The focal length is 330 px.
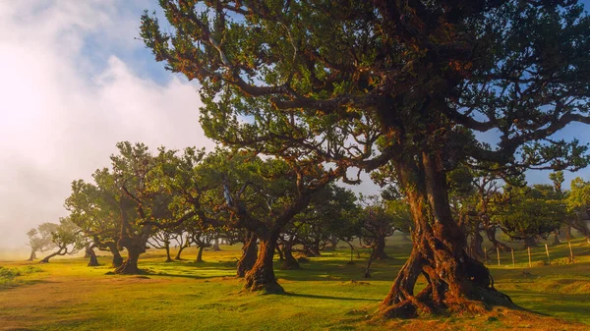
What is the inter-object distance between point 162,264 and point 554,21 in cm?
6382

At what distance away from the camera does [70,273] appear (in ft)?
155

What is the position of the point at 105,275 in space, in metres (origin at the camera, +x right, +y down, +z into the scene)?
(-23.81, 13.85, 42.12)

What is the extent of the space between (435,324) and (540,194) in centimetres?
5806

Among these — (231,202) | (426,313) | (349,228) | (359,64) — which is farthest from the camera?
(349,228)

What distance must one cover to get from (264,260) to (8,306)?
15207 mm

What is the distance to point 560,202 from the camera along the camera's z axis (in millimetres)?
49312

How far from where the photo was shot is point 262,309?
17375 millimetres

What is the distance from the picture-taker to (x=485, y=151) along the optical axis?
14.9 metres

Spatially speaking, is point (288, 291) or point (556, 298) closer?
point (556, 298)

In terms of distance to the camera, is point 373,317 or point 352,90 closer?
point 373,317

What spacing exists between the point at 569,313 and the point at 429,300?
5.08 meters

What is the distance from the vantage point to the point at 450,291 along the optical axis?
13766mm

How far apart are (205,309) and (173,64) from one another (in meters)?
12.6

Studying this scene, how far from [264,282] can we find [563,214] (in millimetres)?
46831

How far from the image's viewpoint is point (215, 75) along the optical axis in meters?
14.1

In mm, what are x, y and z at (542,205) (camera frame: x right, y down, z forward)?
(29426, 4797, 39844)

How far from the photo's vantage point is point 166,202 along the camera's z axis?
161 feet

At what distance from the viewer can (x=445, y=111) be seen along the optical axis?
15.5 m

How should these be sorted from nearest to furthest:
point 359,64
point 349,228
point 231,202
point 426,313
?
point 426,313, point 359,64, point 231,202, point 349,228

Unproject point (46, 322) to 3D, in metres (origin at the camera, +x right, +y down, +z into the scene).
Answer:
(-11.02, 6.99, 14.87)

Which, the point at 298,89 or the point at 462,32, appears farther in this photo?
the point at 298,89

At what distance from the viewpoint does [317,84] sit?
17.2 meters
